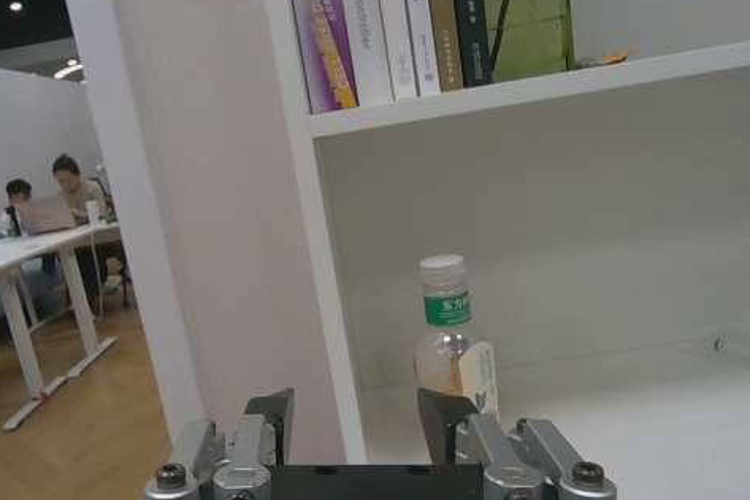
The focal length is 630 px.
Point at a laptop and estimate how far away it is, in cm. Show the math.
Pixel: (43, 215)
Edge pixels: (20, 219), (70, 211)
Size in pixels = sqrt((70 - 20)**2 + (219 - 211)**2) = 51 px
Real size ~ 34.9 cm
Depth = focal length * real size / size in pixels = 630 * 34.9 / 51 = 431.1 cm
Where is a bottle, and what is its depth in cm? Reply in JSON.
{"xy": [441, 346], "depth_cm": 55.7}
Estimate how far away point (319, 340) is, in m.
0.80
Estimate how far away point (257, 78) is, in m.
0.73
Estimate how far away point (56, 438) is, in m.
2.66
